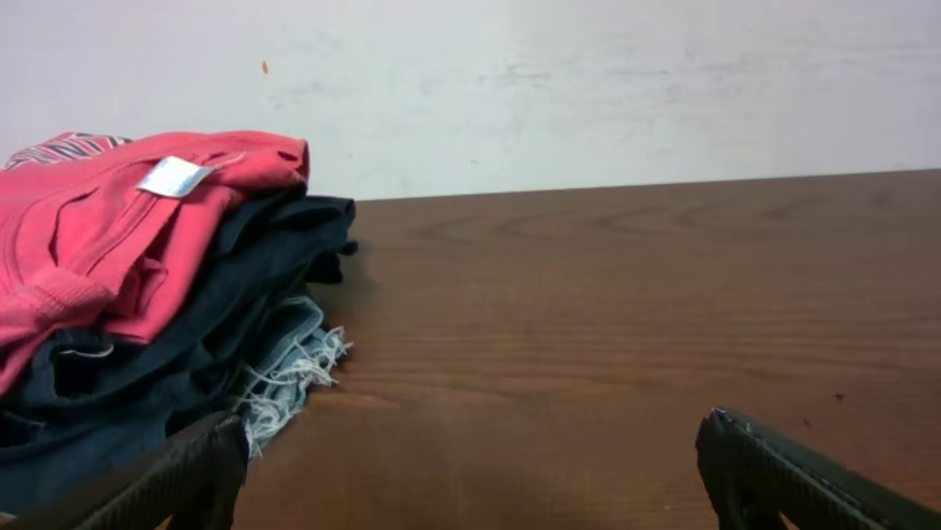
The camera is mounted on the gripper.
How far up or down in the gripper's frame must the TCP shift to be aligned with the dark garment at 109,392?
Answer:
6.6 centimetres down
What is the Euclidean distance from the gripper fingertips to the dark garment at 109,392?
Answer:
Approx. 19.1 centimetres
